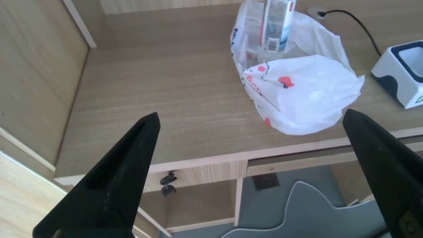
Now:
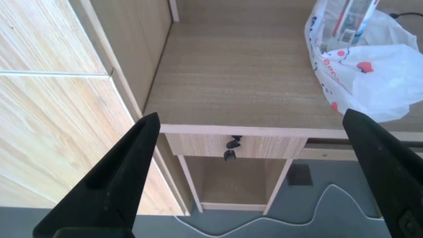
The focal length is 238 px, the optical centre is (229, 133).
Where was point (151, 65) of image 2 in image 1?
[61, 107]
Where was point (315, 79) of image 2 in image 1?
[246, 95]
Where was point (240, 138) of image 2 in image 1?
[173, 172]
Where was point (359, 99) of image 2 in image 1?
[287, 114]
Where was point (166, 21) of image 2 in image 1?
[80, 50]
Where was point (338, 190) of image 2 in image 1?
[304, 185]
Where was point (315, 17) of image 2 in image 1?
[236, 29]
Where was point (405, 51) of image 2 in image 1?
[320, 61]
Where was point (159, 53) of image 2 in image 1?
[73, 89]
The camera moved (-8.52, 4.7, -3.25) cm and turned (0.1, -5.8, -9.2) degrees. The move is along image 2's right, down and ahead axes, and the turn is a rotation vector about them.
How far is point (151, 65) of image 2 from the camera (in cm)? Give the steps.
In image 1: (61, 107)
Lens distortion: small
With the camera's turn undone = (61, 107) rotated by (-0.1, 5.8, 9.2) degrees = (100, 86)
Disparity in x = 100 − 151 = -51 px
Pixels from centre = 100 − 229 = -129 px
Depth = (focal length × move right − pixels from centre × move ahead) / disparity = (238 × (-8.52) − (-129) × (-3.25)) / (-51) = (-2027.76 − 419.25) / (-51) = -2447.01 / (-51) = 48.0 cm
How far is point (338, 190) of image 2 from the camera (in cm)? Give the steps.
In image 1: (304, 185)
Lens distortion: small
With the camera's turn undone = (304, 185) rotated by (-0.1, 5.8, 9.2) degrees = (322, 201)
Disparity in x = 322 − 338 = -16 px
Pixels from centre = 322 − 229 = 93 px
Depth = (focal length × move right − pixels from centre × move ahead) / disparity = (238 × (-8.52) − 93 × (-3.25)) / (-16) = (-2027.76 − (-302.25)) / (-16) = -1725.51 / (-16) = 107.8 cm
